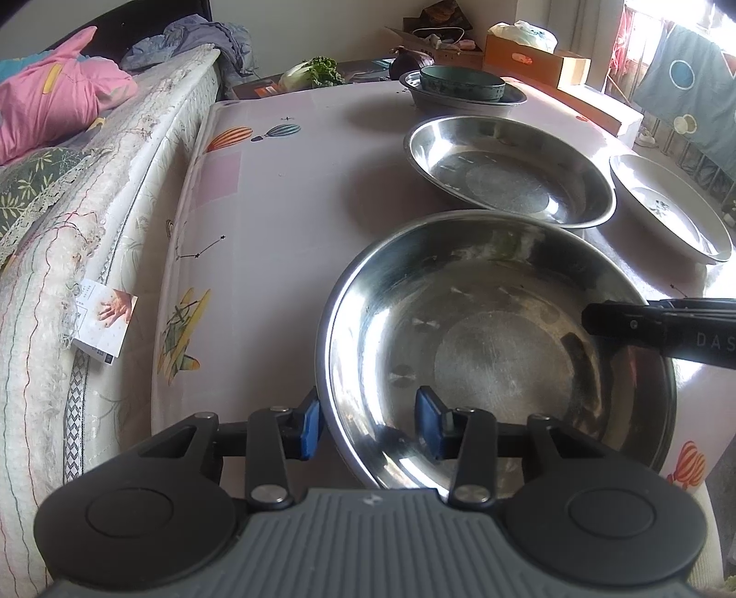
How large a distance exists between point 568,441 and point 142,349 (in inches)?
13.57

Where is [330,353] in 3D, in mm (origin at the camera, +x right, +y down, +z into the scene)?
(-16, 16, 137)

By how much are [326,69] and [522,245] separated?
56.9 cm

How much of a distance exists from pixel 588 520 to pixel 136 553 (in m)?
0.08

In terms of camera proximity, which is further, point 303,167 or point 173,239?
point 303,167

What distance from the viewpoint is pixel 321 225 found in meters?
0.25

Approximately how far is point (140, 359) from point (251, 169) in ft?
0.72

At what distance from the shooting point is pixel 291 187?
0.29 meters

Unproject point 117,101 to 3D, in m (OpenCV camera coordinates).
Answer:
(-0.557, -0.465, 0.486)

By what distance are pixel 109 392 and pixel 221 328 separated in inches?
5.31

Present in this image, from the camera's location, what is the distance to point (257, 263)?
23.2 cm

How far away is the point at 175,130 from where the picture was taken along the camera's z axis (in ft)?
1.74

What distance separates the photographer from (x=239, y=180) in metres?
0.30

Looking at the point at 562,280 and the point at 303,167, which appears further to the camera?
the point at 303,167

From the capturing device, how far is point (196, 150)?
1.303ft

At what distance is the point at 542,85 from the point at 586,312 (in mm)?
1111

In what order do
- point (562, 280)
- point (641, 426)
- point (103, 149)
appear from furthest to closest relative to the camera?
1. point (103, 149)
2. point (562, 280)
3. point (641, 426)

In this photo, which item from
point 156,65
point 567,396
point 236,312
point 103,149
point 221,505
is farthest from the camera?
point 156,65

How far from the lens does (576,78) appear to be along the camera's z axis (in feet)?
2.82

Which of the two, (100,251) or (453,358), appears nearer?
(453,358)

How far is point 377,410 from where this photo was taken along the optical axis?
15.1 cm

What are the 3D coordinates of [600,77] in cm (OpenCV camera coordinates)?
(100.9, -103.5, 97.6)

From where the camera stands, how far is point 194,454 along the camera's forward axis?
0.07 meters
